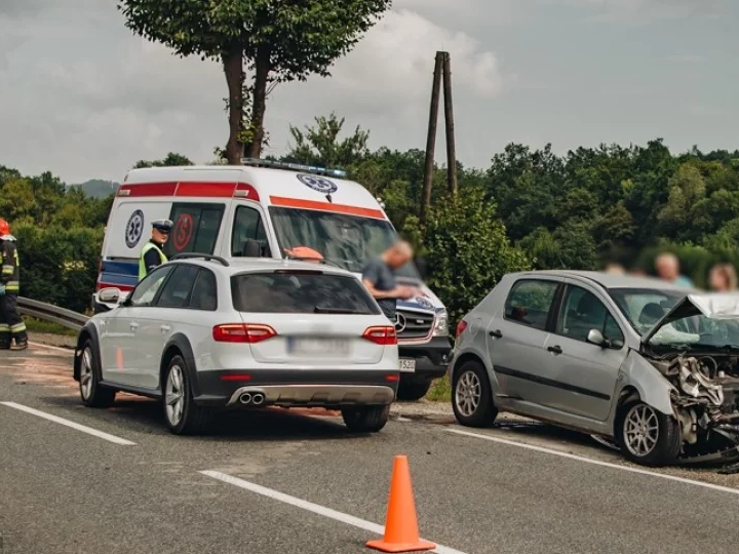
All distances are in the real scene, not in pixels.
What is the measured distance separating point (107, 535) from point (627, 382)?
527 centimetres

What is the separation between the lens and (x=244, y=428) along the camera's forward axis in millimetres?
12322

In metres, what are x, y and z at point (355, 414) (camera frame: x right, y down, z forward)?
(-0.13, 1.29, 12.22)

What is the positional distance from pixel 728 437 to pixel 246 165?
7948 mm

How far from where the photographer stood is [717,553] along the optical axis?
7361 millimetres

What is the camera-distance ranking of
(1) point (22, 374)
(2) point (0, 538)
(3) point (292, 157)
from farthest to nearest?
(3) point (292, 157) → (1) point (22, 374) → (2) point (0, 538)

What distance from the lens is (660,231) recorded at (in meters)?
10.7

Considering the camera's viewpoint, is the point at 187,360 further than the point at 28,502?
Yes

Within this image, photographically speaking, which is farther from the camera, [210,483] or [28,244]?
[28,244]

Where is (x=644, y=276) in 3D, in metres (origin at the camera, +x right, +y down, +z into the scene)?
(2.28, 0.00, 10.82)

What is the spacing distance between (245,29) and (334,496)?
2196 centimetres

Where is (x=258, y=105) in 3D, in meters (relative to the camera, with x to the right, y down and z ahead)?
(-2.63, -4.07, 31.13)

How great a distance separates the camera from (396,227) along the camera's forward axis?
17.5 m

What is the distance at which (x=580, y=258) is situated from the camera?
39.9 ft

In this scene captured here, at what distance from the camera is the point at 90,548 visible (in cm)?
706

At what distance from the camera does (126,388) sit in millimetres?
12676

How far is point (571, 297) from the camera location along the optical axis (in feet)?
40.4

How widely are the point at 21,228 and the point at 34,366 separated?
48.0 m

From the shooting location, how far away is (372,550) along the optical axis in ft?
23.2

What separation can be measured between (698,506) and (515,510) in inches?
54.9

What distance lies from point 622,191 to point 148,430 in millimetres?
5133

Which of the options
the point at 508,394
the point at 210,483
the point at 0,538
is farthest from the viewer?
the point at 508,394

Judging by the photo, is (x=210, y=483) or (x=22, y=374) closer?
(x=210, y=483)
